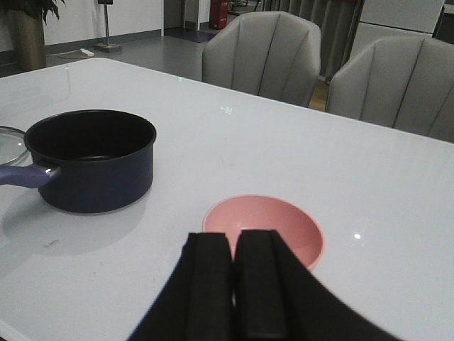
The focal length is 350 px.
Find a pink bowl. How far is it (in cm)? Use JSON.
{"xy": [237, 213], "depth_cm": 44.0}
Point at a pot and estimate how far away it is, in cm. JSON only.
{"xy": [92, 166], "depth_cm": 43.2}
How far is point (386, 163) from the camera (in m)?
0.692
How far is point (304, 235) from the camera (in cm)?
42.9
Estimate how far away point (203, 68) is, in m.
1.429
